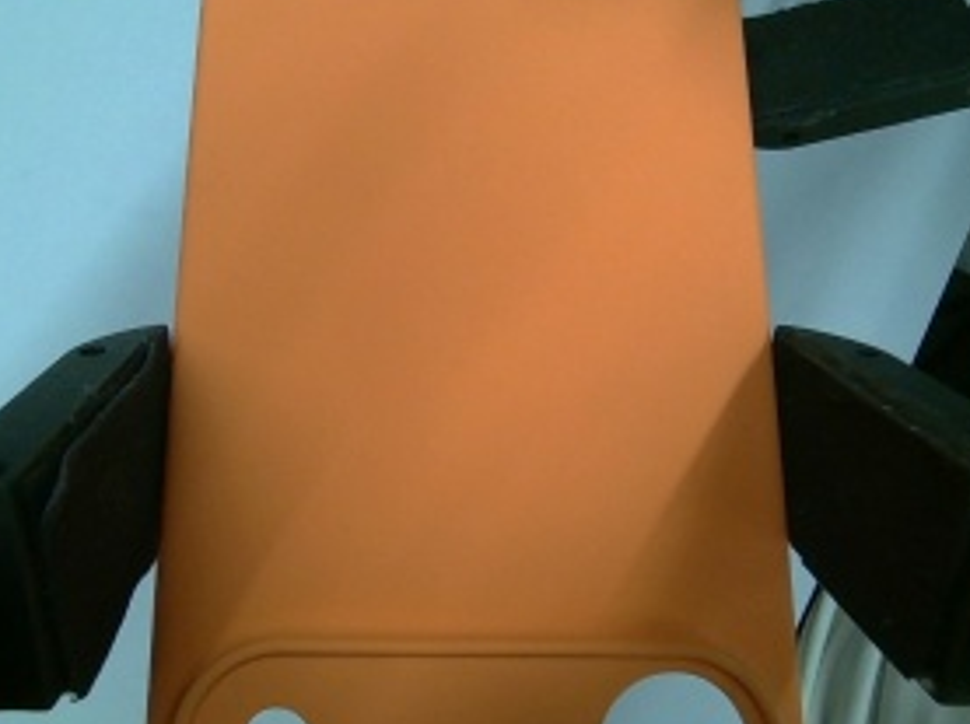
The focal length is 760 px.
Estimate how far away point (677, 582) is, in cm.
8.8
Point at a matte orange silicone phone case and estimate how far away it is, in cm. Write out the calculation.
Pixel: (474, 536)
Endpoints: (176, 370), (768, 370)
Span in the image = 768 - 176 = 592 px
Physical span ~ 7.1 cm
Depth = focal length * physical span / span in the image = 760 * 7.1 / 592 = 9.1 cm
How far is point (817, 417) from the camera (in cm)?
8.5
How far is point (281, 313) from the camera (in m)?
0.092
